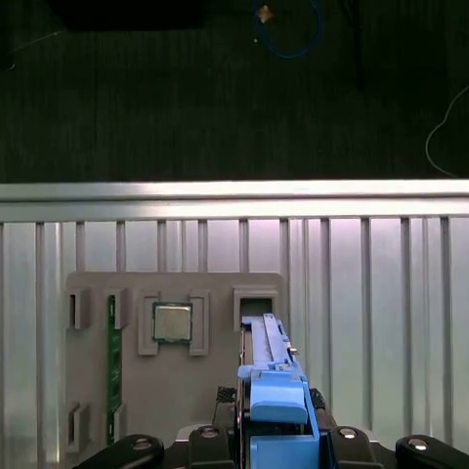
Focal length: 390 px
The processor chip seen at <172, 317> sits 13.9 in from the camera.
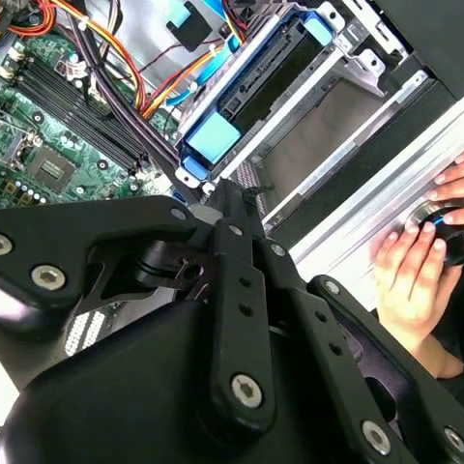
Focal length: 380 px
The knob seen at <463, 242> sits 15.8 in from the camera.
